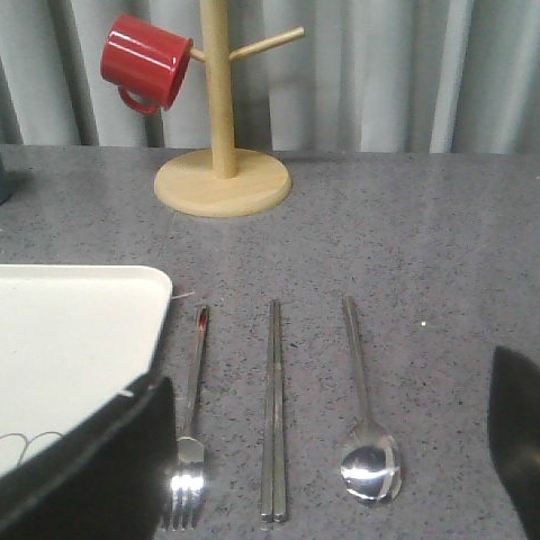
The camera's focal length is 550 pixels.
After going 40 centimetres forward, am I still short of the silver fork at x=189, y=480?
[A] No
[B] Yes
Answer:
A
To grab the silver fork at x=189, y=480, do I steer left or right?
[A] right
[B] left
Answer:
B
